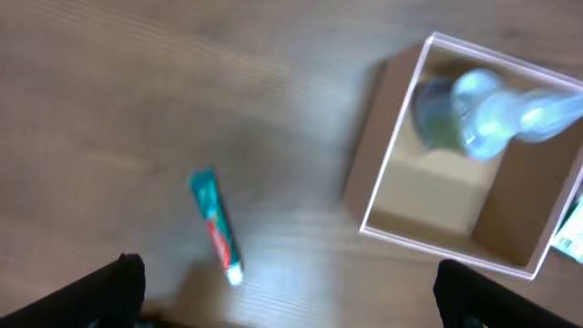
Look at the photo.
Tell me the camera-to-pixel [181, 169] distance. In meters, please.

0.369

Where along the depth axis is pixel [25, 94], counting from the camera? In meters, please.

0.349

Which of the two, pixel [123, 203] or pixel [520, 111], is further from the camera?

pixel [123, 203]

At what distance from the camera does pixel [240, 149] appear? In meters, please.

0.368

